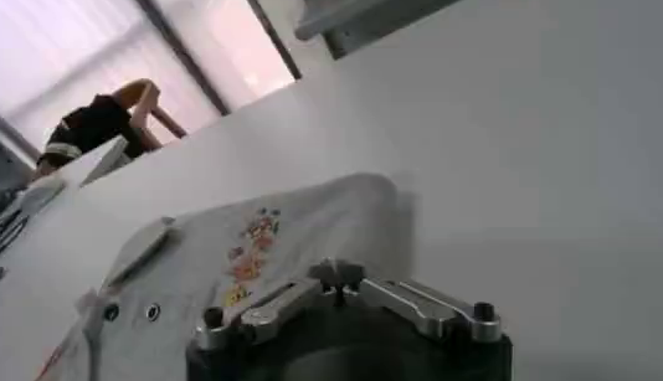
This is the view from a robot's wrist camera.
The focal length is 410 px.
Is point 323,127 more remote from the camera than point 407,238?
Yes
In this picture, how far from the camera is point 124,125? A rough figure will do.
1795 mm
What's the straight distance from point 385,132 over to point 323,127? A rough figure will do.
91 mm
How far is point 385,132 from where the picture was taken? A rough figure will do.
369 mm
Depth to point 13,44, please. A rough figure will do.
1902 mm
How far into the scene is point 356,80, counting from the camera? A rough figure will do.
482 mm
